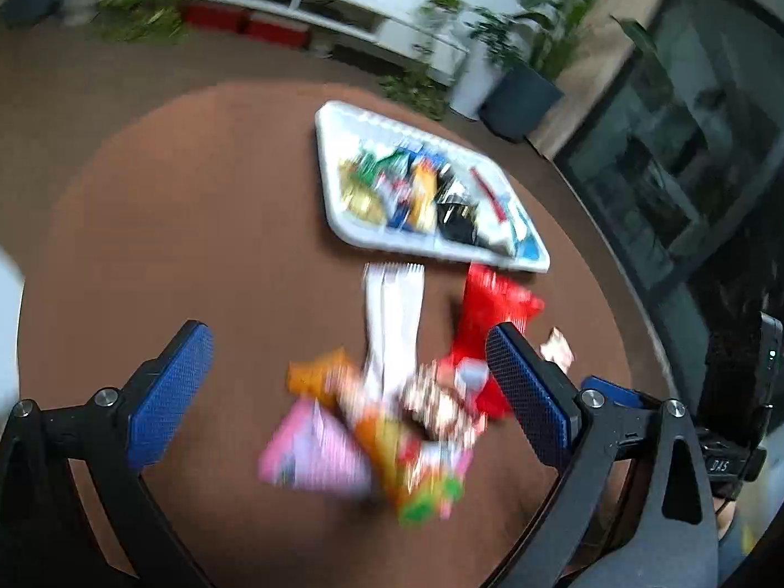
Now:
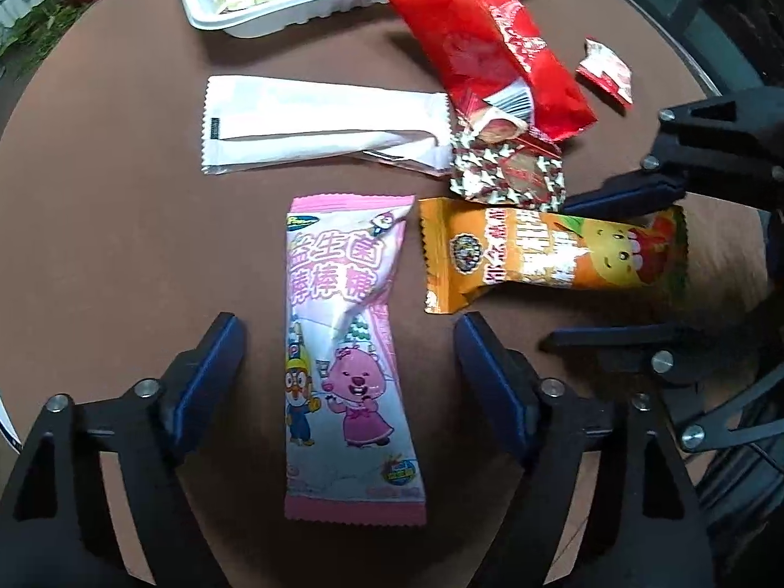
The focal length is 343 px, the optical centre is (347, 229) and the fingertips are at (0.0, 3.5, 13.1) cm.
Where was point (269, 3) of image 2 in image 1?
[379, 230]
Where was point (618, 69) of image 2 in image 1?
[564, 358]
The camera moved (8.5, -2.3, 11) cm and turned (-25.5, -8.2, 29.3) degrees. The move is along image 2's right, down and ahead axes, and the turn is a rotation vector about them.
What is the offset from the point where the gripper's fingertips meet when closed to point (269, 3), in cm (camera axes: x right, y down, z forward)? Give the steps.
Same point in image 1: (379, 230)
Lens distortion: too large to triangulate
Depth by eye ≈ 15.7 cm
Right of the camera ≈ -4.4 cm
Down from the camera ≈ -12.6 cm
From the fingertips = (right, down, depth) - fingertips = (-4.4, -12.6, 15.7) - (0.0, 3.5, 13.1) = (-4.4, -16.1, 2.6) cm
Would closing now pinch that exact spot? no
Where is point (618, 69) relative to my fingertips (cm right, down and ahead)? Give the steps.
Same point in image 1: (564, 358)
Lens distortion: too large to triangulate
Depth by eye ≈ 18.0 cm
Right of the camera ≈ 21.0 cm
Down from the camera ≈ -12.4 cm
From the fingertips = (right, down, depth) - fingertips = (21.0, -12.4, 18.0) - (0.0, 3.5, 13.1) = (21.0, -15.9, 4.9) cm
Would closing now pinch that exact spot? no
